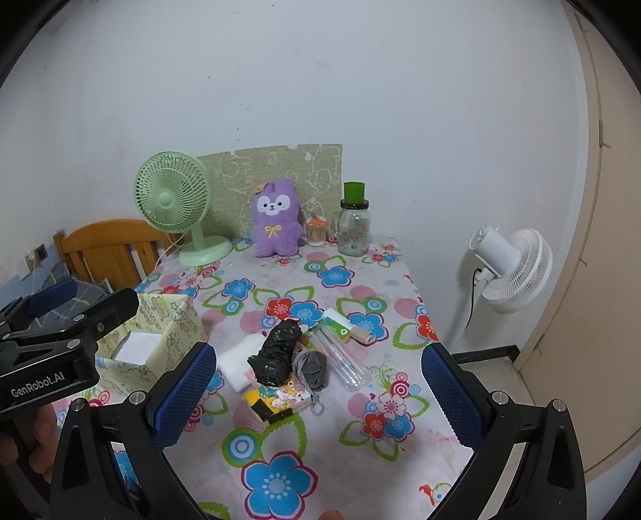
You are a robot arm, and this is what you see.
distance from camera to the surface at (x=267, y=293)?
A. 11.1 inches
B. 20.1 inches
B. 20.1 inches
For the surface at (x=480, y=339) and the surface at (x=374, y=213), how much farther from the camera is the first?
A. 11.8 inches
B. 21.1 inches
A. 11.8 inches
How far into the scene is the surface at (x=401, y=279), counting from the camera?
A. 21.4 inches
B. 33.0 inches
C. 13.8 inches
A. 21.4 inches
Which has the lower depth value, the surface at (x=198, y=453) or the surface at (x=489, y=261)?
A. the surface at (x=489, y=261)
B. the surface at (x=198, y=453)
B. the surface at (x=198, y=453)
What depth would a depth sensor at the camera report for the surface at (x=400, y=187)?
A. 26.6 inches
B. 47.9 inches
A. 26.6 inches
